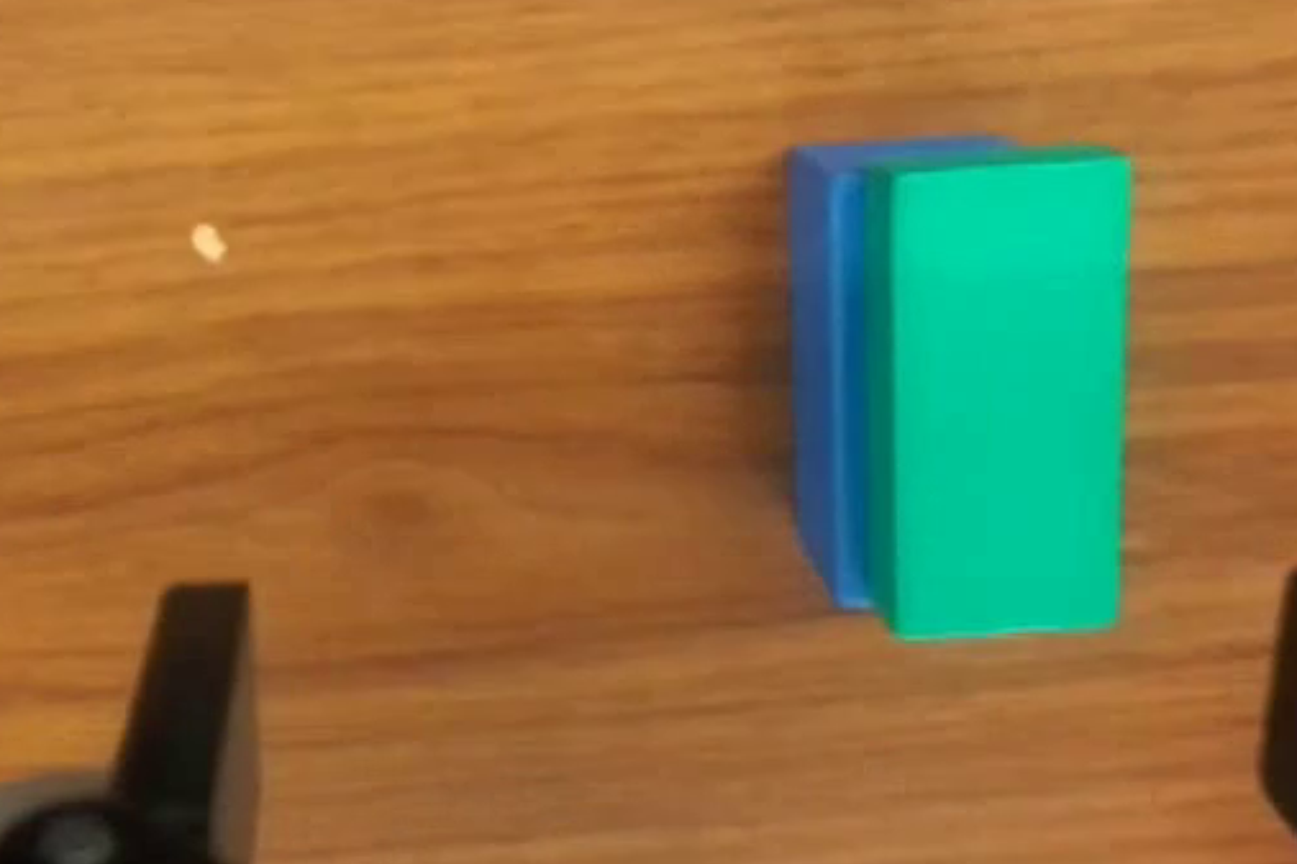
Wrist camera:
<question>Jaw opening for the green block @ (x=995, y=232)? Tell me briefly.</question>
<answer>Just about 31 mm.</answer>
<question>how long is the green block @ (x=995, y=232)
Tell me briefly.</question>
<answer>Best guess, 60 mm.</answer>
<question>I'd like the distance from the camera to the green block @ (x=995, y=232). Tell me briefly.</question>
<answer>Somewhere near 225 mm.</answer>
